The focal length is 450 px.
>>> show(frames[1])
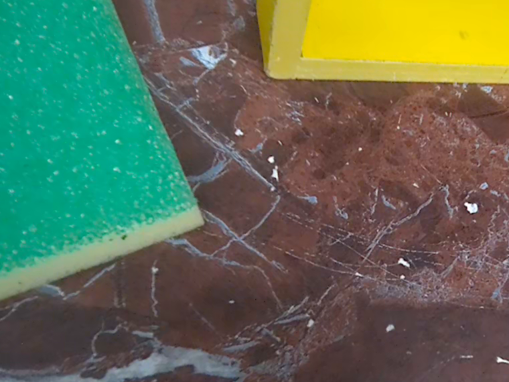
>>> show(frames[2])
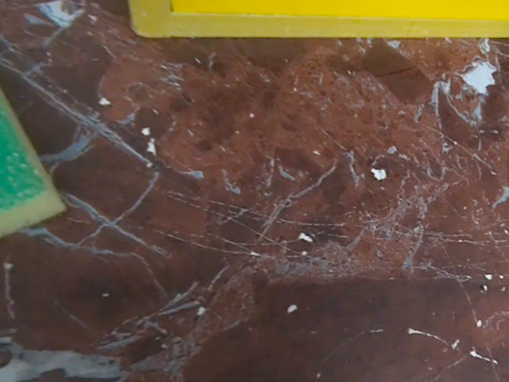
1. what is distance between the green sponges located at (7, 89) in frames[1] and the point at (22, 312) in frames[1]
Roughly 6.3 centimeters.
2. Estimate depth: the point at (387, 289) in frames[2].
The depth is 17.0 centimeters.
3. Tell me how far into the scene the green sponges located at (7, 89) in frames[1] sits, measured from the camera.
The green sponges located at (7, 89) in frames[1] sits about 16.7 centimeters away.
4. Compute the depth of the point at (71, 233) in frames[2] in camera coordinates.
Close to 16.5 centimeters.
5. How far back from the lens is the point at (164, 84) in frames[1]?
Its depth is about 19.6 centimeters.
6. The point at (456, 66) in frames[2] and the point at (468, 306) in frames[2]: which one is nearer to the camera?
The point at (468, 306) in frames[2], it seems.
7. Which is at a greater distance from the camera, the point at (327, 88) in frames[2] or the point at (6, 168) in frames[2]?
The point at (327, 88) in frames[2], by depth.
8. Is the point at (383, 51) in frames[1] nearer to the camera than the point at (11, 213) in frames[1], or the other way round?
The closer one is the point at (11, 213) in frames[1].
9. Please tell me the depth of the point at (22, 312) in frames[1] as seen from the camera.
I'd estimate 16.2 centimeters.
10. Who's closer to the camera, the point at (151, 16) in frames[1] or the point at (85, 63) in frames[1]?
The closer one is the point at (85, 63) in frames[1].
